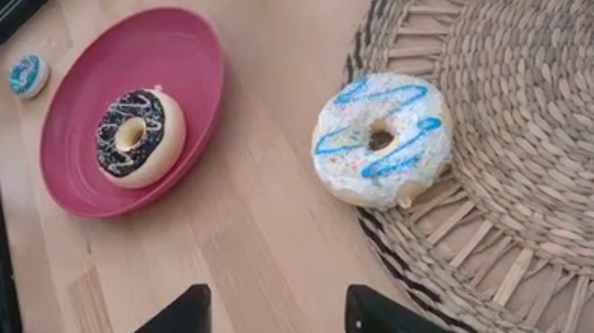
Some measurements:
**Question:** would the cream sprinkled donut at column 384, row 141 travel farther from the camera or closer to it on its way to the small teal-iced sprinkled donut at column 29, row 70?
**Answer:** Farther.

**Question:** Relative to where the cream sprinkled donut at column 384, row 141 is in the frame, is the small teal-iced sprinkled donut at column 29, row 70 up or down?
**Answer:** Up.

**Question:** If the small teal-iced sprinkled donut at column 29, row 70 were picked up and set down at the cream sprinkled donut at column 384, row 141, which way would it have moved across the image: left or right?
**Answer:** Right.

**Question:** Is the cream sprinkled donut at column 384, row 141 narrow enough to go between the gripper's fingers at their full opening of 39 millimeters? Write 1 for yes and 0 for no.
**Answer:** 0

